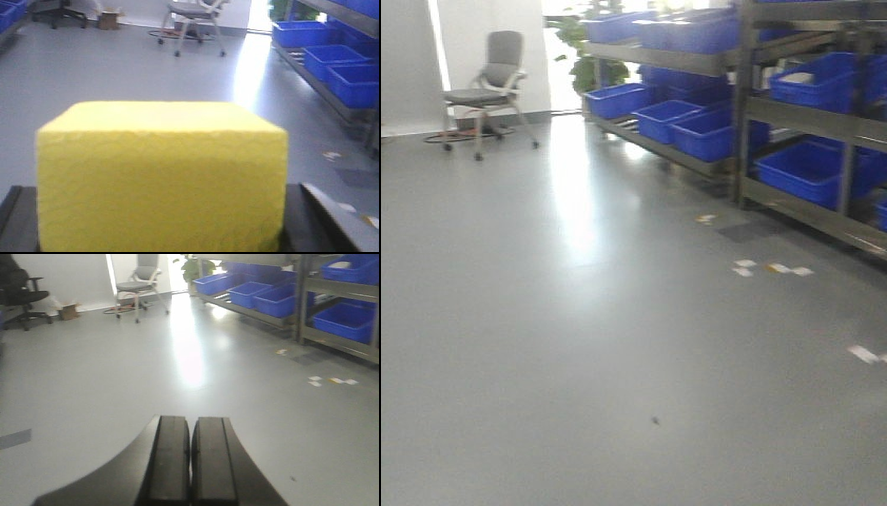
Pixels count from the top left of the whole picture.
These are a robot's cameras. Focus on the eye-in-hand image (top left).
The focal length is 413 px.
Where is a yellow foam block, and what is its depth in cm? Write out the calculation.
Pixel: (161, 181)
Edges: (38, 208), (283, 208)
Size in pixels = 283 − 38 = 245 px
Real size ≈ 5.1 cm
Distance = focal length × real size / size in pixels = 413 × 5.1 / 245 = 8.6 cm
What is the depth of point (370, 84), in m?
2.507
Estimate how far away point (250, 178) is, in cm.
8.4
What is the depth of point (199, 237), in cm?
8.5
